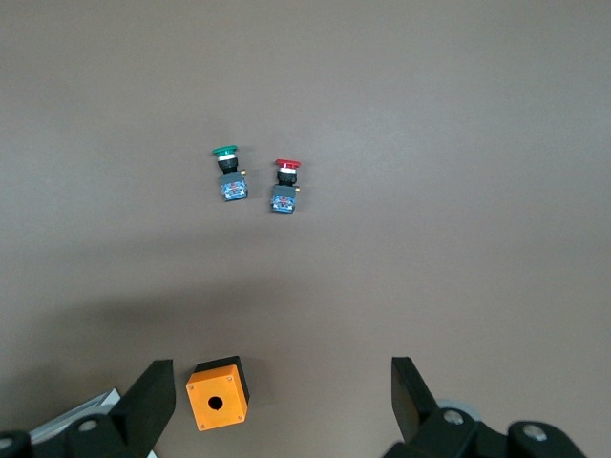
So how far away from us is the orange box at pixel [218, 393] in this picture? No need to be exact. Spell it out. Answer: Fifty-five centimetres
Work out how far the point at [399, 323] is from the camera's viewpoint. No need to be exact. Spell it out. Answer: Sixty centimetres
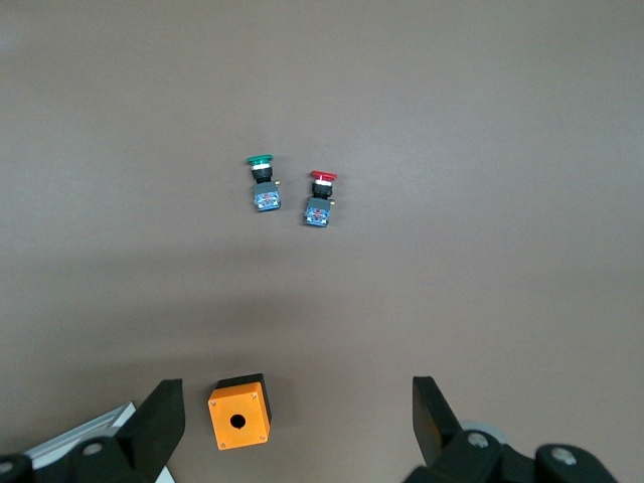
So how far away from us is the red button at pixel [320, 196] in this picture? No need to be exact. Spell it out. Answer: Fifty-seven centimetres
Work out how far the point at [55, 246] is from the camera's viewpoint. No need to be exact. Spell it out. Answer: Fifty-eight centimetres
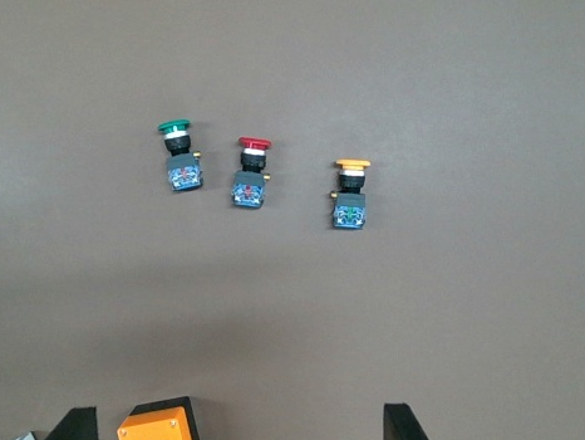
So how far away from us is the point at [374, 367] in this picture? No need to be exact. Spell it out. Answer: Fifty-nine centimetres
Work out how far the point at [327, 58] is from the camera's viewpoint. No need to be exact. Spell it out. Answer: Fifty-seven centimetres
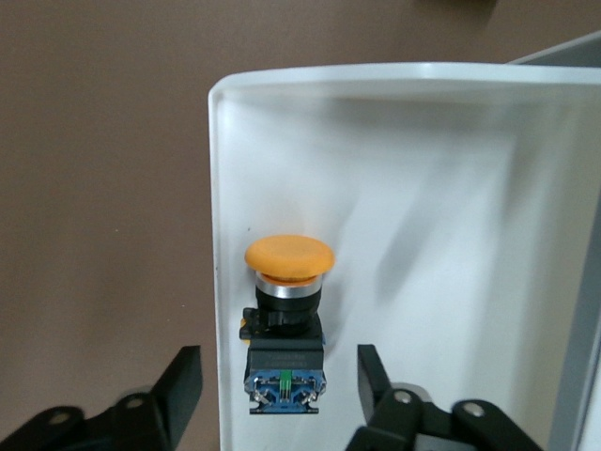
So how far away from us is the pulled-out drawer at pixel [450, 187] in this picture? No need to be exact. Spell it out. Answer: Twenty centimetres
Work out how far the point at [398, 237] is from the camera's viewpoint. No need to be exact. Spell it out. Answer: Twenty-one centimetres
